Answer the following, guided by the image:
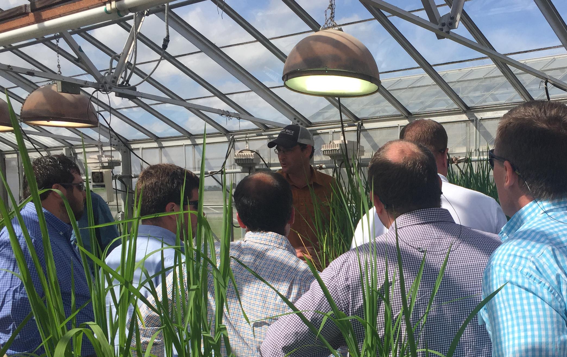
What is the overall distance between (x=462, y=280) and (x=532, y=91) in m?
7.12

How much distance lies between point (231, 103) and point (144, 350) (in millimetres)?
8383

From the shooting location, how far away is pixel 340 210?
191 centimetres

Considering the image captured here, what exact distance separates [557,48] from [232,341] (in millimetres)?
6639

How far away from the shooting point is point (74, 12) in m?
2.58

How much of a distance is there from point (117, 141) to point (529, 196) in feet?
37.3

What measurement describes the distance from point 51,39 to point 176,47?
83.5 inches

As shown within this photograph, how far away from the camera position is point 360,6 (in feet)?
21.1

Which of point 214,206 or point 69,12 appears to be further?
point 214,206

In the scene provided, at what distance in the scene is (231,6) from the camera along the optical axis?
22.8 ft

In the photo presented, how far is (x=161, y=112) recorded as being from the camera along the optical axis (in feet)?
33.3

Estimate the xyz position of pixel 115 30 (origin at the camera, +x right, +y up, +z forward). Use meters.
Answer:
(-2.79, 2.45, 7.94)

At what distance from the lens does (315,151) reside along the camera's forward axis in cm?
928

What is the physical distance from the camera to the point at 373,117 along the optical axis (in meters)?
8.84

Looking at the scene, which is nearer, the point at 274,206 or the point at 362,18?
the point at 274,206

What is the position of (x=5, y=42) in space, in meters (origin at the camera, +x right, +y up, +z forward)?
(-1.73, 0.85, 2.98)

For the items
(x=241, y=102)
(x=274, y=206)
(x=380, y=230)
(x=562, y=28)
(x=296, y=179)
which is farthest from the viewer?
(x=241, y=102)

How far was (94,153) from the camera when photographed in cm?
1226

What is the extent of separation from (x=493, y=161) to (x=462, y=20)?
5.76 meters

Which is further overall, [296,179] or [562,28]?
[562,28]

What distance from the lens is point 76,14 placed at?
257 cm

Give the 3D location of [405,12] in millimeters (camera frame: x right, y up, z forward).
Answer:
(1264, 1707, 4949)

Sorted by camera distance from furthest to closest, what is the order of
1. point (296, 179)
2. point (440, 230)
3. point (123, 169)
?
point (123, 169) > point (296, 179) > point (440, 230)
